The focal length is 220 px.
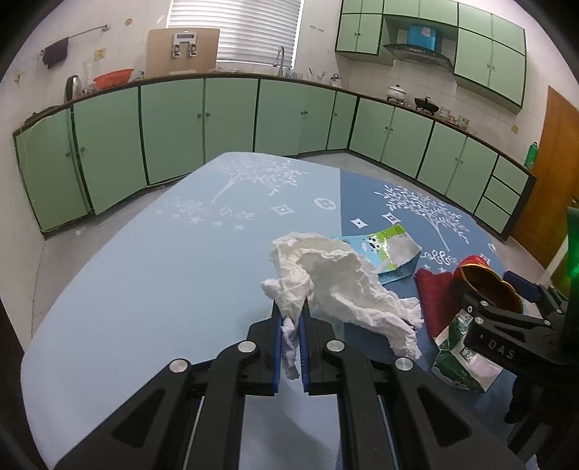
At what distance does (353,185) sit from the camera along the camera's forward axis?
0.38 m

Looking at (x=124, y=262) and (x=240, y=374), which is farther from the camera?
(x=124, y=262)

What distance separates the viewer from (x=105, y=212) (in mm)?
1043

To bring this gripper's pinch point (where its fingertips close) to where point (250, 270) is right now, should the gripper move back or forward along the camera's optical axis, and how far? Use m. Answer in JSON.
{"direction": "forward", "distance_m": 0.069}

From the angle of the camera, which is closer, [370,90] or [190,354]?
[190,354]

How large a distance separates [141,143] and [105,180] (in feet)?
1.04

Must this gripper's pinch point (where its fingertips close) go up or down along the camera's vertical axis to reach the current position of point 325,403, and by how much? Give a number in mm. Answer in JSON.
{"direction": "down", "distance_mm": 67}

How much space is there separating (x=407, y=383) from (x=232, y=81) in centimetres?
166.9

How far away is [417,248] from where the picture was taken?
19.9cm

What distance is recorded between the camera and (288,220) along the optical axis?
10.58 inches

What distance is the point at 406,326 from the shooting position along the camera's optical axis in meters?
0.12

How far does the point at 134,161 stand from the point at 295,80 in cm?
136.4

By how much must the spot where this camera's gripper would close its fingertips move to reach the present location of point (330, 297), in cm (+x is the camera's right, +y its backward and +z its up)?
(2.8, -1.5, 0.0)

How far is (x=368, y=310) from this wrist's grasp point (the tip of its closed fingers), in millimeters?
53

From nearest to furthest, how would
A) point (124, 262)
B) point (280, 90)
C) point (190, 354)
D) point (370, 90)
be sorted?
point (190, 354)
point (124, 262)
point (280, 90)
point (370, 90)

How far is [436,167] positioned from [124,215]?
2.60 metres

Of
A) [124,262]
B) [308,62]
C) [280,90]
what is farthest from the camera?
[308,62]

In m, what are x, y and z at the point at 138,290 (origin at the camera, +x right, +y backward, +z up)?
(-0.134, -0.161, -0.039)

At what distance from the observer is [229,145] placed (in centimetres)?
147.8

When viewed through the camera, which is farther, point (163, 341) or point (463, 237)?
point (463, 237)

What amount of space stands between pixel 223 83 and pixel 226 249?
58.10 inches

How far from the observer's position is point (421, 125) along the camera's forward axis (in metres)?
1.67

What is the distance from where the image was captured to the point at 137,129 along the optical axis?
3.100ft

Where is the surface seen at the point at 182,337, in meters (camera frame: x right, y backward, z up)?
(-0.079, -0.139, -0.067)

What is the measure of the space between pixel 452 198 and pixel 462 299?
7.283ft

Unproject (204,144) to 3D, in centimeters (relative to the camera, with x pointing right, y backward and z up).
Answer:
(-59.3, -134.4, 70.4)

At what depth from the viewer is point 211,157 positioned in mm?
1441
